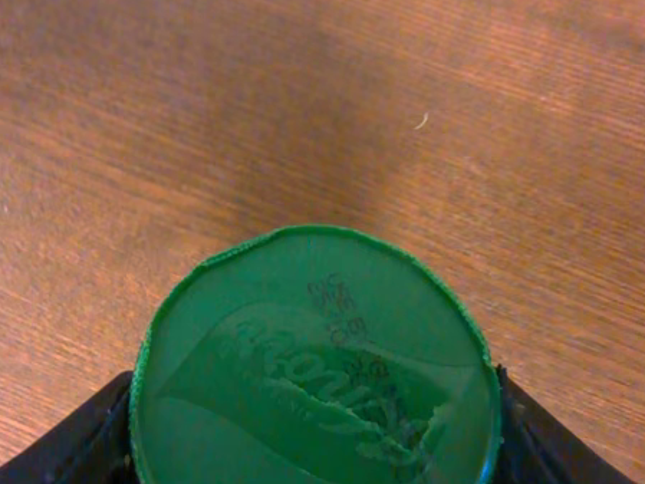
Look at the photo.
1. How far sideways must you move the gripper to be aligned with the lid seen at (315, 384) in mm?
right 2 millimetres
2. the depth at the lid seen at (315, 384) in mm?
approx. 74 millimetres
